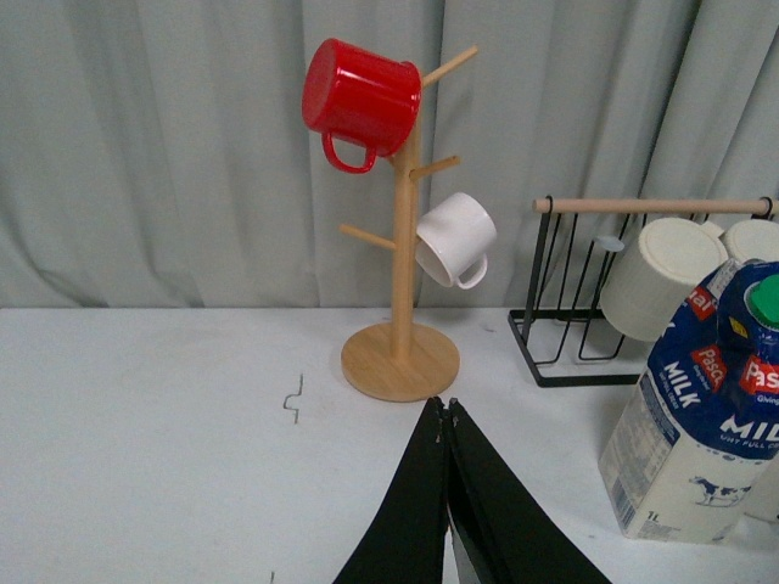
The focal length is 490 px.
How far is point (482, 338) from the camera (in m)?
0.571
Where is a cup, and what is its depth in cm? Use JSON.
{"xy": [455, 231], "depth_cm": 44.9}
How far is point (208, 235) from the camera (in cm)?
53.3
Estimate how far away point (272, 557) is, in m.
0.339
